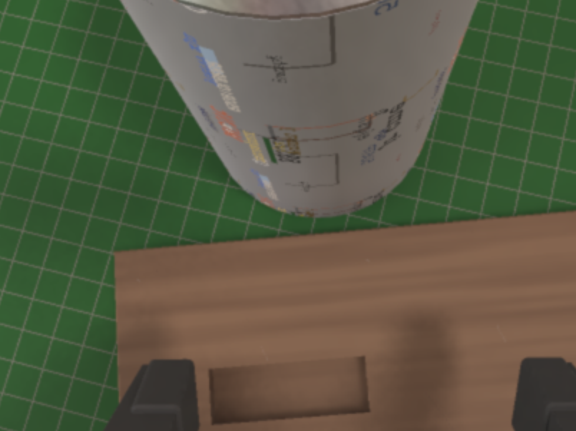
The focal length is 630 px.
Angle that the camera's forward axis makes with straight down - 13°
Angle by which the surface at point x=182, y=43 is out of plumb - 0°
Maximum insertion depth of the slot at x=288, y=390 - 6 millimetres
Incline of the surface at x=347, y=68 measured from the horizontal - 90°
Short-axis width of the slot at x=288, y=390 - 15 millimetres
